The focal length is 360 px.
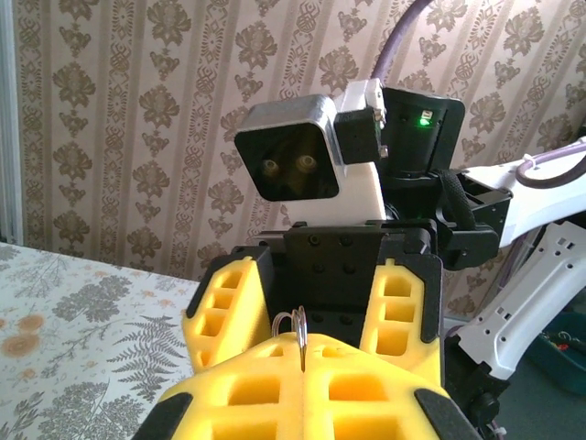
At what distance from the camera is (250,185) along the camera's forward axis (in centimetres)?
67.6

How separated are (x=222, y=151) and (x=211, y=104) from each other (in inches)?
3.25

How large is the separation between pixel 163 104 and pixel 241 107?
0.134 m

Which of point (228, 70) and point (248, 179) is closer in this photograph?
point (228, 70)

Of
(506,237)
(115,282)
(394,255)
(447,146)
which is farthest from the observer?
(115,282)

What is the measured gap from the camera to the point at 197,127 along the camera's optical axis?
0.631 meters

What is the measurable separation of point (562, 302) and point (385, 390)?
440 millimetres

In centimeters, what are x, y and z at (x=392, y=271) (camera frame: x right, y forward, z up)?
(3.8, 14.0, -2.0)

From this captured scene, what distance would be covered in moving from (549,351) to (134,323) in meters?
0.739

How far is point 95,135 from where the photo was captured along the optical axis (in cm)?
63.0

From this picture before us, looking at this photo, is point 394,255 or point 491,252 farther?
point 491,252

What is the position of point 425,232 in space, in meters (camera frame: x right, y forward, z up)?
(0.060, 0.164, -0.005)

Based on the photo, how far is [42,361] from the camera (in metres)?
0.447

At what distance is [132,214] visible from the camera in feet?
2.267

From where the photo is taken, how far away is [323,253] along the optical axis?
0.177 meters

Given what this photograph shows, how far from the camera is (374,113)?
14.6 centimetres

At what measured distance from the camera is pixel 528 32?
58.9 centimetres

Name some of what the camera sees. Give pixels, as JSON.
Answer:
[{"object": "thin wire ring", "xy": [301, 331]}]
